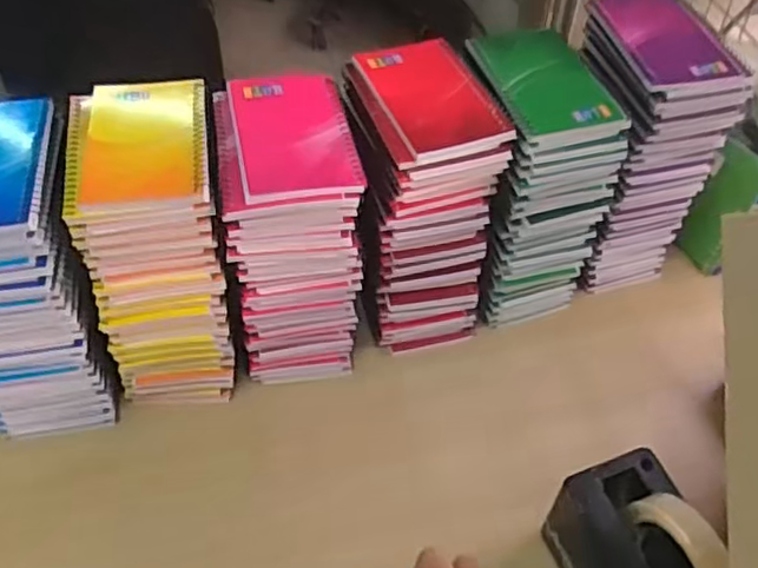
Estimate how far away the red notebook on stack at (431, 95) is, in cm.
57.6
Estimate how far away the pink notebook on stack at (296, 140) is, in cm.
53.9
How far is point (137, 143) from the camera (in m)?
0.517
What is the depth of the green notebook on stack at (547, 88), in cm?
59.8
